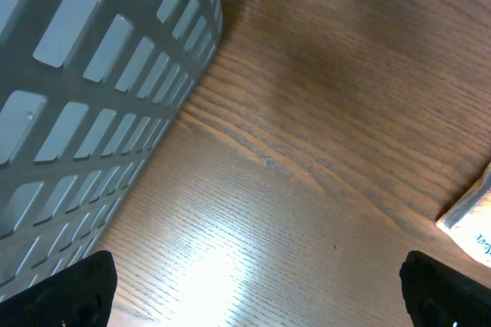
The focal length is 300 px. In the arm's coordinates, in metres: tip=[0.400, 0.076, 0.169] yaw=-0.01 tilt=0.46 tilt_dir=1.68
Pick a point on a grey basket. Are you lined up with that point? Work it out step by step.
Grey basket: pixel (84, 67)
Going straight down, the gripper lands at: (265, 200)
Offset right in the picture ≈ -0.069 m
Offset up in the picture ≈ 0.071 m
Picture right, in the arm's axes = (cos(yaw), sin(yaw)) = (cos(-0.01), sin(-0.01)) = (1.000, -0.010)
Picture up, in the arm's axes = (-sin(yaw), cos(yaw)) = (0.010, 1.000)
Move = offset right × picture right + offset up × picture up = -0.069 × (1.000, -0.010) + 0.071 × (0.010, 1.000) = (-0.068, 0.072) m
Goal = tip + move = (0.400, 0.076) + (-0.068, 0.072) = (0.332, 0.148) m
Length of the move = √((-0.068)² + 0.072²) = 0.099 m
Lined up (within 0.02 m)? 0.099 ≥ 0.02, so no
